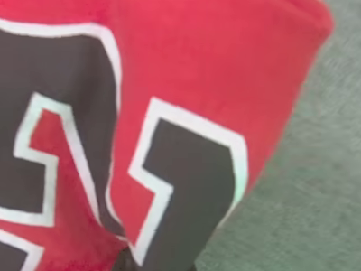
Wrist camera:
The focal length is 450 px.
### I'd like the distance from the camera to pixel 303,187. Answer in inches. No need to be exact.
Approx. 5 inches

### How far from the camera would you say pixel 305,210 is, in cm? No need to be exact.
Approx. 13 centimeters

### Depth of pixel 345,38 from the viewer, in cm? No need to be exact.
Approx. 15 centimeters

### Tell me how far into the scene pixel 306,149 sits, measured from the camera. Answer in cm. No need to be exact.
Approx. 14 centimeters

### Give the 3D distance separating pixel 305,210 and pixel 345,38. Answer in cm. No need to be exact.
Approx. 5 centimeters

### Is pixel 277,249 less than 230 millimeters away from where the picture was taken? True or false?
True

